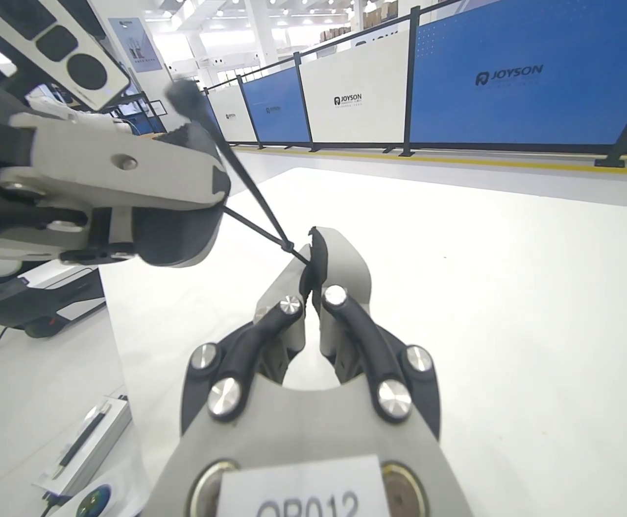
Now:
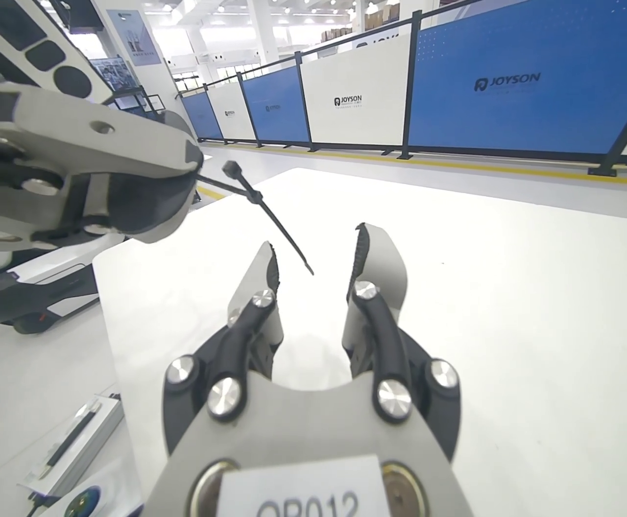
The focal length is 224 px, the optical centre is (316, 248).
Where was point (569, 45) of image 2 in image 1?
[571, 36]
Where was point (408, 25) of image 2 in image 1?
[407, 22]
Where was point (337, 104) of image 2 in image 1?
[337, 103]
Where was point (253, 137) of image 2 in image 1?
[255, 139]
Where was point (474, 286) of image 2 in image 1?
[477, 279]
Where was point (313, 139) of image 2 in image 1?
[314, 139]
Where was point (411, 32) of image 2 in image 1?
[410, 28]
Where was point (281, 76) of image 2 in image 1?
[280, 77]
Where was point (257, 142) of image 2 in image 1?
[259, 143]
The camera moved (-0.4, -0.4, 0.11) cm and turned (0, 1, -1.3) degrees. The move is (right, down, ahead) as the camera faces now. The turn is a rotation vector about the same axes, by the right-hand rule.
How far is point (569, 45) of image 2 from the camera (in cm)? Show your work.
In image 1: (571, 36)
Lens distortion: too large to triangulate
Depth by eye ≈ 130.6 cm
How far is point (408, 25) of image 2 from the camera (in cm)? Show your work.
In image 1: (407, 22)
Lens distortion: small
With the camera's turn undone = (407, 22) rotated by (0, -1, 1.3) degrees = (408, 26)
Shift in y = 26 − 25 = 1 px, too small to triangulate
Depth by eye ≈ 180.4 cm
